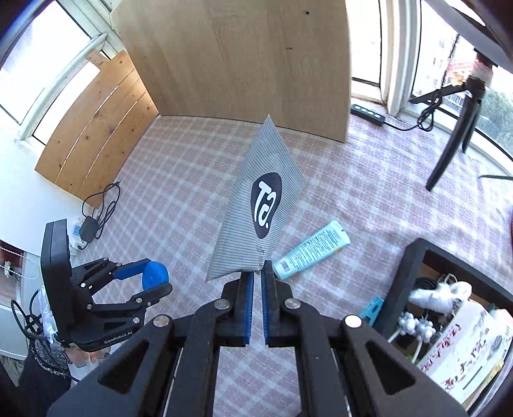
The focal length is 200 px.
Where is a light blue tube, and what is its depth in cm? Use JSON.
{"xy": [311, 250], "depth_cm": 23.9}
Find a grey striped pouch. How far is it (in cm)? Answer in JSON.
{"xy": [261, 205], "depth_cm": 11.9}
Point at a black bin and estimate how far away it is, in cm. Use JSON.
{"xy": [404, 273], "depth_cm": 17.0}
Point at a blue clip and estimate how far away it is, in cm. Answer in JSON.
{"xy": [372, 308], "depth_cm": 18.8}
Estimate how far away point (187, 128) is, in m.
0.446
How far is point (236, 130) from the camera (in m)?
0.378
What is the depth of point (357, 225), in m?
0.240
